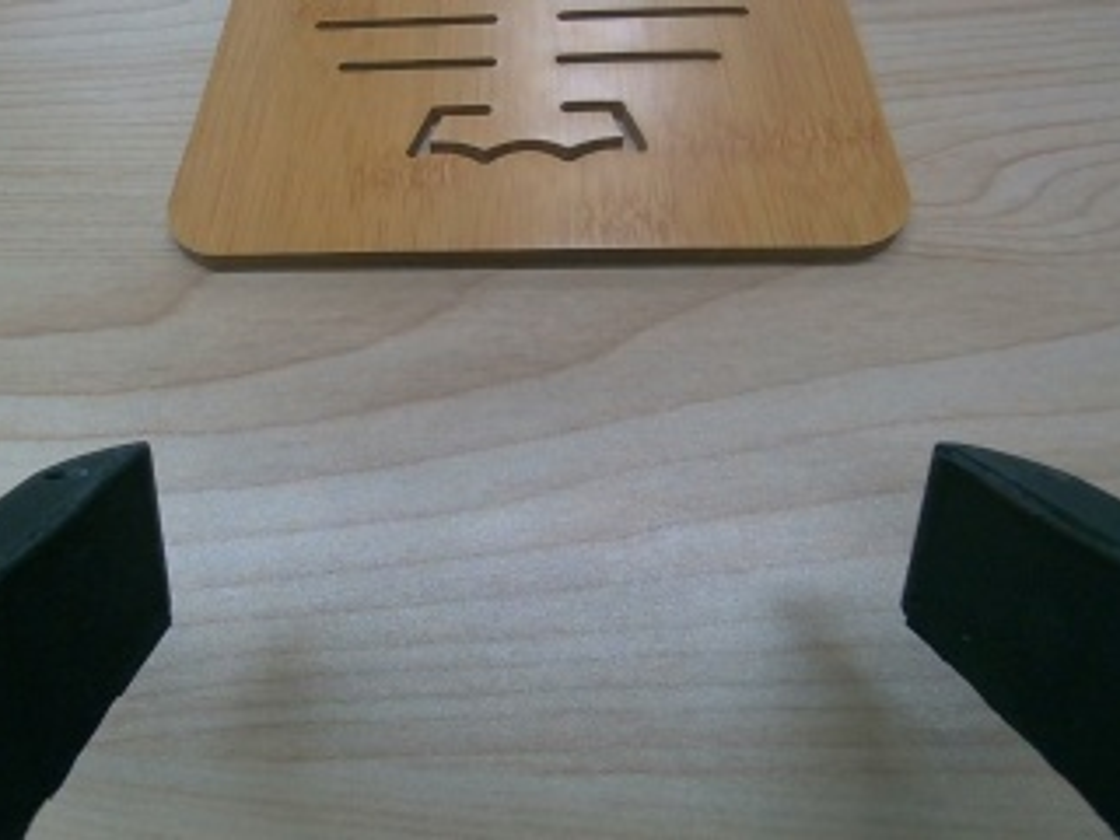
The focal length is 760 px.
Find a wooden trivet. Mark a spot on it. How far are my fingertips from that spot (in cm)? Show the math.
Where the fingertips would meet: at (530, 478), depth ≈ 11.2 cm
Wooden trivet: at (537, 120), depth ≈ 15.3 cm
Forward = object depth − fingertip depth = 15.3 − 11.2 = 4.1 cm
Right of the fingertips ≈ 0.5 cm
Down from the fingertips ≈ -6.9 cm
Total distance = √(forward² + right² + down²) = √(4.1² + 0.5² + (-6.9)²) = 8.0 cm
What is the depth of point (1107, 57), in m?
0.158
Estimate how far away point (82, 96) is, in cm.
17.1
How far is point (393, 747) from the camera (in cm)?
10.3
